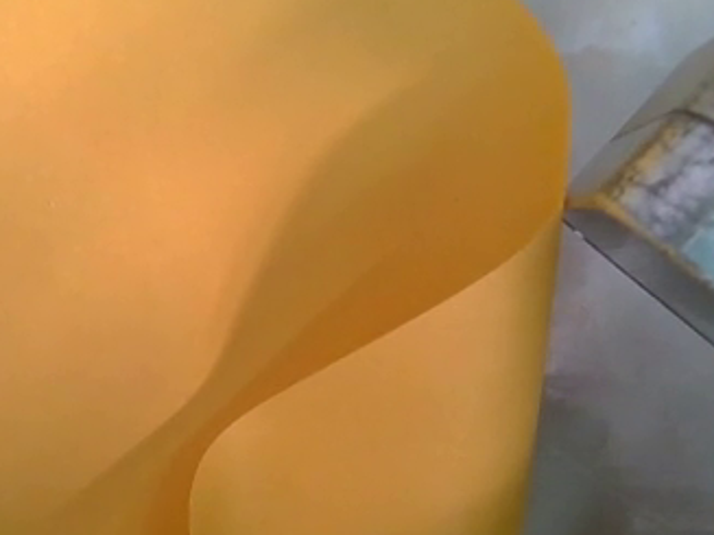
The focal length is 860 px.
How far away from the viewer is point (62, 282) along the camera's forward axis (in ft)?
0.285

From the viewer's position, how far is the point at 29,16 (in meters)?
0.089

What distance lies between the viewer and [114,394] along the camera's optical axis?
3.48 inches

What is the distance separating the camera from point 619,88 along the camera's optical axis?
138mm

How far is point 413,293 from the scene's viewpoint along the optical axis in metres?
0.111

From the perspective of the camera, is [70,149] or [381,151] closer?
[70,149]

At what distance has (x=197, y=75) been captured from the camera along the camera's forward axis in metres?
0.099

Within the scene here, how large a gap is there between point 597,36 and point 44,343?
3.68 inches

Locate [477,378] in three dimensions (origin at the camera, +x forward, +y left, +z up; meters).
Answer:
(0.114, -0.015, -0.015)

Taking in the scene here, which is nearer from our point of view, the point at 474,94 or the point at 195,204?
the point at 195,204

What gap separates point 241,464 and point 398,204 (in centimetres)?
3.8

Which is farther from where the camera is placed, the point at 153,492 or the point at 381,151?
the point at 381,151

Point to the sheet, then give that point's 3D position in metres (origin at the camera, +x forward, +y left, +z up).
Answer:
(7,171), at (0.085, 0.036, 0.010)

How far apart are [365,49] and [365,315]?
0.033 metres

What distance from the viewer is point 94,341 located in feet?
0.288

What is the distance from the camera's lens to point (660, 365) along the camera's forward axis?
137 mm

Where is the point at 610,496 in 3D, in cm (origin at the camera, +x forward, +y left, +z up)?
(12.9, -3.6, -3.3)

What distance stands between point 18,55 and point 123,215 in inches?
0.77
